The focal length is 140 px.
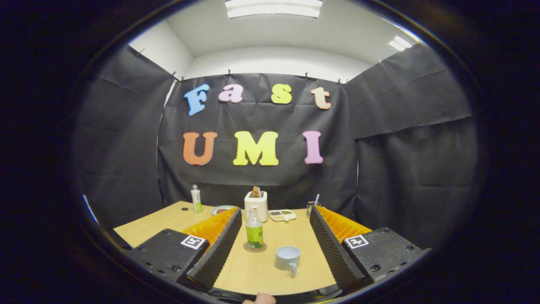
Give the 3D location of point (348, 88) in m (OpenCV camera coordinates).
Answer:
(0.773, -0.797, 1.091)

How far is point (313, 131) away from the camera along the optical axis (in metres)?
1.070

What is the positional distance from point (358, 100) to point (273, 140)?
2.990 feet

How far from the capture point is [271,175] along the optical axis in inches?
39.13

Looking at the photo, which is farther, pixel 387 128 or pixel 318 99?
pixel 318 99

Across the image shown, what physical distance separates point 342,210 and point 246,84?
1.599m

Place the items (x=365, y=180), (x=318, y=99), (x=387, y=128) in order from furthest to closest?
(x=318, y=99) → (x=365, y=180) → (x=387, y=128)

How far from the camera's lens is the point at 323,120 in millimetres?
1090

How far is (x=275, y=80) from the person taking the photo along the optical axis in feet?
3.750

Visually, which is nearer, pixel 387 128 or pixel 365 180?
pixel 387 128

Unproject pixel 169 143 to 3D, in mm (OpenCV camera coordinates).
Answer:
(-896, -112, 903)

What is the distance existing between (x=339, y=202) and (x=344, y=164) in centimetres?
37.8

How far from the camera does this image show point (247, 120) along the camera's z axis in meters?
1.061

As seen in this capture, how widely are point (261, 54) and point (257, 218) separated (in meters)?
1.818

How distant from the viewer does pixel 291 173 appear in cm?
100.4

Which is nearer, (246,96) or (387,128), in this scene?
(387,128)

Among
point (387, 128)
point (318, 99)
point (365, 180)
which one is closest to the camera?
point (387, 128)

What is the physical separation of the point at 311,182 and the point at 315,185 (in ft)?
0.135

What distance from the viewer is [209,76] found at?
107.2 cm

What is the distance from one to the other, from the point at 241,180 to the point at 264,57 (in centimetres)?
156.0

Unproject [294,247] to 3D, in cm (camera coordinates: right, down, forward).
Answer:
(6.1, 32.2, 31.3)

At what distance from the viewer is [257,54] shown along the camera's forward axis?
3.909 feet

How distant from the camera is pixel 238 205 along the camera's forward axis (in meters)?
0.928
